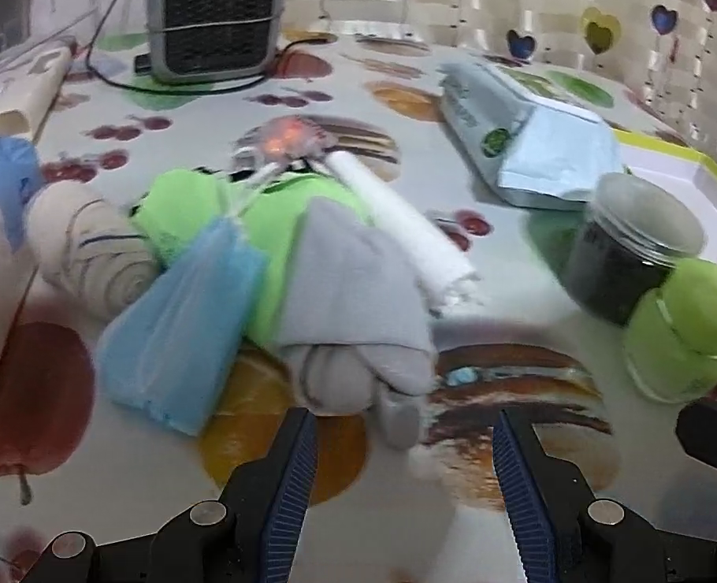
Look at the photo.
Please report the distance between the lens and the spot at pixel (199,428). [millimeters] It's about 168 mm away.
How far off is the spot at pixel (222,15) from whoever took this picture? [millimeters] The camera is 349 mm from the spot at pixel (222,15).
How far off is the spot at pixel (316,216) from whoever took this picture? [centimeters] Looks like 18.6 cm.
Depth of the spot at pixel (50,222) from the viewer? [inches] Roughly 7.2 in from the viewpoint.
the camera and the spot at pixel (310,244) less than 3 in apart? no
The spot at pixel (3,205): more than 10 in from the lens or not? no
